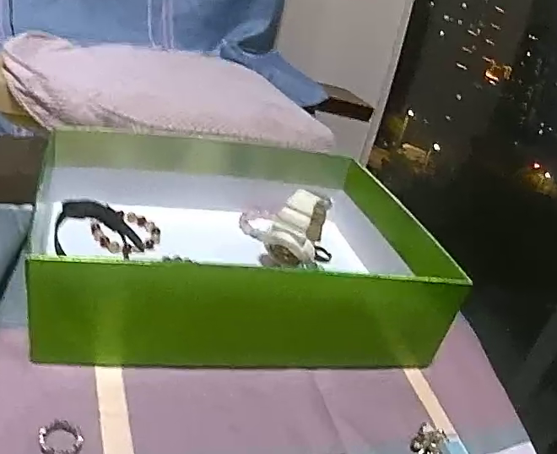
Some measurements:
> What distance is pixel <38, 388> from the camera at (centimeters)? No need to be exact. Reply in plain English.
Pixel <38, 388> sits 24 centimeters from the camera.
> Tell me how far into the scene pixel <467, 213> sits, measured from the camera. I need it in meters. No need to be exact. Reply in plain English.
Seen from the camera, pixel <467, 213> lies at a depth of 1.10 meters.
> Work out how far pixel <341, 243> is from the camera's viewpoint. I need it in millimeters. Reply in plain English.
From the lens, pixel <341, 243> is about 484 millimeters away.
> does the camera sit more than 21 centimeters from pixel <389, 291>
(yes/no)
Yes.
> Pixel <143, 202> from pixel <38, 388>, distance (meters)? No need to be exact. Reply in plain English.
Pixel <143, 202> and pixel <38, 388> sit about 0.23 meters from each other.
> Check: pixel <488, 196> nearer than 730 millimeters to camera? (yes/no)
No.
